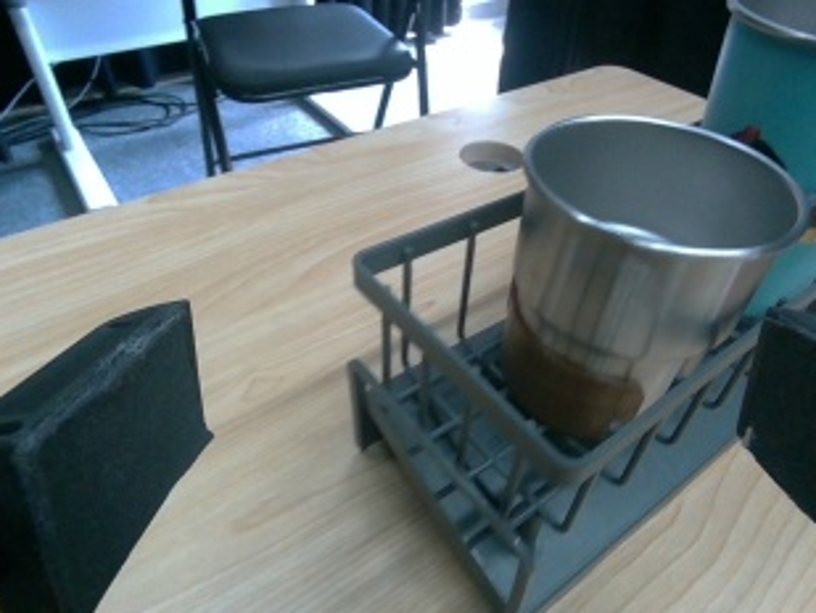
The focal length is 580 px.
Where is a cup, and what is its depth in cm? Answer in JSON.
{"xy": [664, 212], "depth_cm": 20.4}
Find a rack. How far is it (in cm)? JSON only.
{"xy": [505, 511], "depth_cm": 16.0}
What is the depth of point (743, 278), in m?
0.142
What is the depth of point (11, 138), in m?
1.607
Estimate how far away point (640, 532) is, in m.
0.222
